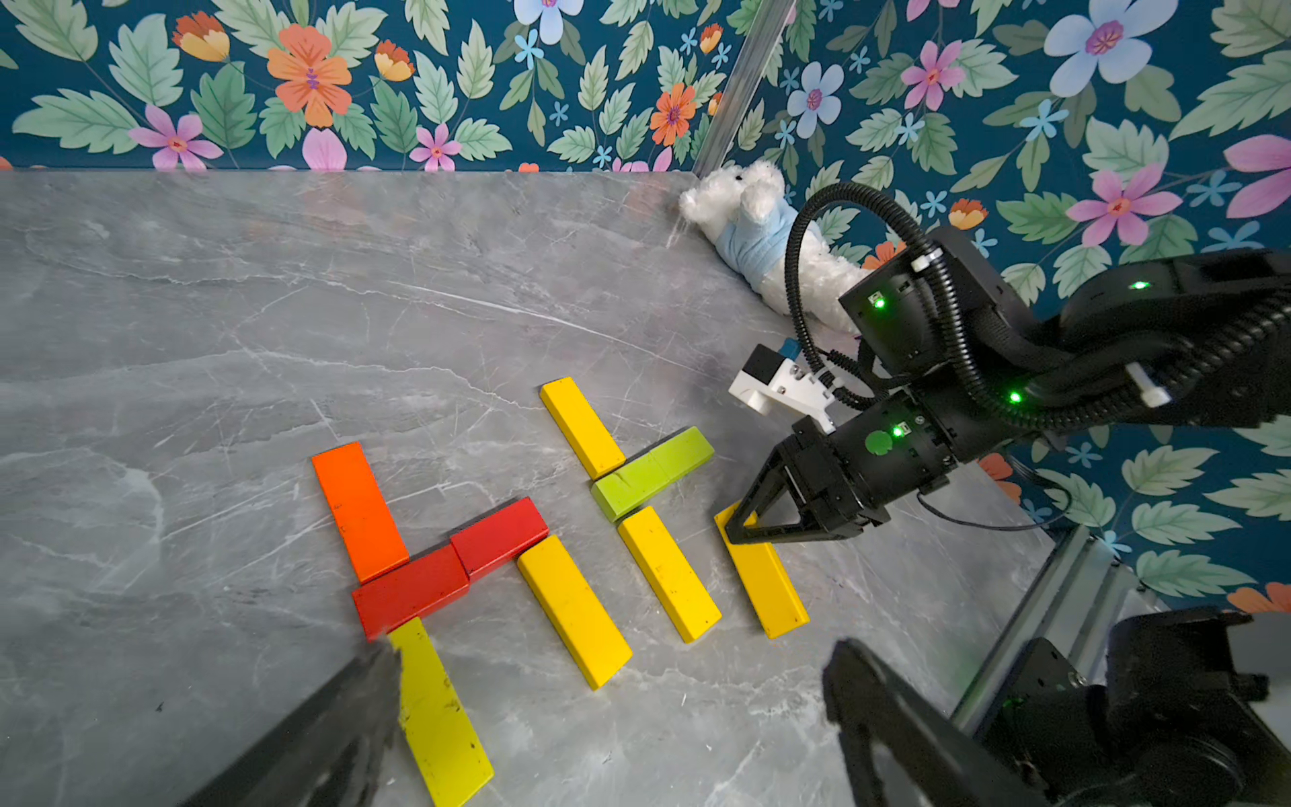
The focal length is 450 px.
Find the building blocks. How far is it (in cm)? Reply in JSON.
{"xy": [572, 606], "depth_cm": 29.3}
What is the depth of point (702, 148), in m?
0.793
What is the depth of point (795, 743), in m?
0.304
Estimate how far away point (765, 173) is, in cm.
57.5
